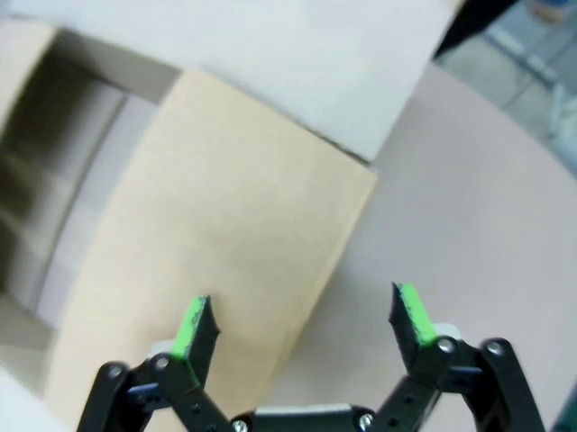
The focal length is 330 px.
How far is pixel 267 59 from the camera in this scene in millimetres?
185

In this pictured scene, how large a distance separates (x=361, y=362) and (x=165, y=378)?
232mm

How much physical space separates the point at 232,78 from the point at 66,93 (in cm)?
23.8

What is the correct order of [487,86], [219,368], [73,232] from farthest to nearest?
[487,86] > [73,232] > [219,368]

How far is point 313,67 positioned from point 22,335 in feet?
1.052

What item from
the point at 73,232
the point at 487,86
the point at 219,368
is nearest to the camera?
the point at 219,368

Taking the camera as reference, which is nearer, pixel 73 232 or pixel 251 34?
pixel 251 34

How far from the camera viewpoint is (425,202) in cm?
29.7

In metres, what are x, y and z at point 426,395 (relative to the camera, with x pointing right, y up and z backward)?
(0.039, -0.049, -0.079)

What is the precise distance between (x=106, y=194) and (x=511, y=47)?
1.962 m

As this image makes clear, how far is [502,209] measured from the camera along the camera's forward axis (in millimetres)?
302

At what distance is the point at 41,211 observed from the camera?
271mm

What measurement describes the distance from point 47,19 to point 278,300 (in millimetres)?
290

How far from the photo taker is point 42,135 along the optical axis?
0.277 meters

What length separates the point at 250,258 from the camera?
7.02 inches

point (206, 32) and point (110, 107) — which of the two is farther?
point (110, 107)

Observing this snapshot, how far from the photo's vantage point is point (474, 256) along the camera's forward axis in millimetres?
296

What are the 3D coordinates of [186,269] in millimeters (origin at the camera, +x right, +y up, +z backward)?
(-56, -26, -173)

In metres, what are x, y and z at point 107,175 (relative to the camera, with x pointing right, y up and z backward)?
(-0.174, 0.044, -0.280)

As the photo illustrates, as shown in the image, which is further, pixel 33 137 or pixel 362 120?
pixel 33 137

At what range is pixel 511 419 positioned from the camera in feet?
0.206

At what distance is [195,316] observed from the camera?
0.135 m

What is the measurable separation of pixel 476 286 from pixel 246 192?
25.6cm
